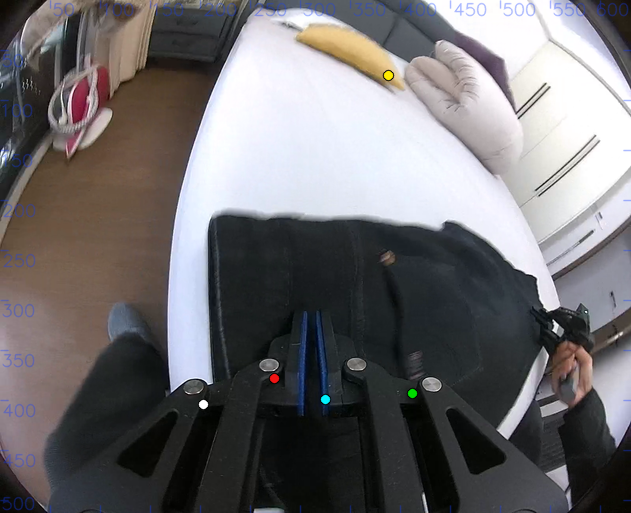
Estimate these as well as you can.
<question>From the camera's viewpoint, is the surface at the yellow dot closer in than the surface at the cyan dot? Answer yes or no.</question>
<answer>No</answer>
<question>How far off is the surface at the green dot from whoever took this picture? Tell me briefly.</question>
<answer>About 6.8 cm.</answer>
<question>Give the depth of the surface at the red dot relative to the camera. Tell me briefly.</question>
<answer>I'd estimate 7.4 cm.</answer>
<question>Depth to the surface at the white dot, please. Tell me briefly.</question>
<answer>Around 6.0 cm.</answer>
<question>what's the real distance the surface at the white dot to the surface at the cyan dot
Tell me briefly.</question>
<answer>roughly 3.8 cm</answer>
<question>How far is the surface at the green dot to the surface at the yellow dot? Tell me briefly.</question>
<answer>Straight line: 89.8 cm.</answer>
